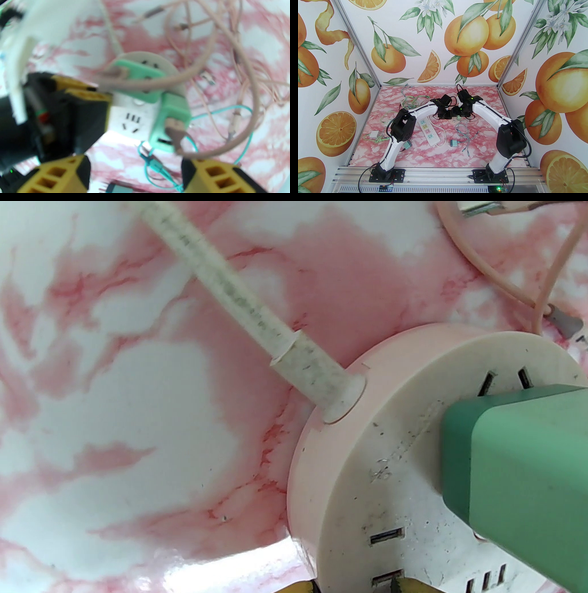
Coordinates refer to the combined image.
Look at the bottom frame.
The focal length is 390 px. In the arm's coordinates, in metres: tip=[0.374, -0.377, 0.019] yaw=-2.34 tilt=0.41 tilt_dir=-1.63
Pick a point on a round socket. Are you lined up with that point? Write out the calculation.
Round socket: at (365, 465)
Going straight down, the gripper lands at: (332, 583)
Offset right in the image ≈ 0.004 m
Offset up in the image ≈ 0.036 m
Image right, in the arm's axes = (cos(yaw), sin(yaw)) = (cos(-2.34), sin(-2.34)) = (-0.696, -0.718)
Image up, in the arm's axes = (-sin(yaw), cos(yaw)) = (0.718, -0.696)
Move = offset right × image right + offset up × image up = 0.004 × (-0.696, -0.718) + 0.036 × (0.718, -0.696) = (0.023, -0.028) m
Goal = tip + move = (0.374, -0.377) + (0.023, -0.028) = (0.397, -0.405) m
Length of the move = √(0.023² + (-0.028)²) = 0.036 m
Lined up (within 0.02 m)? 0.036 ≥ 0.02, so no
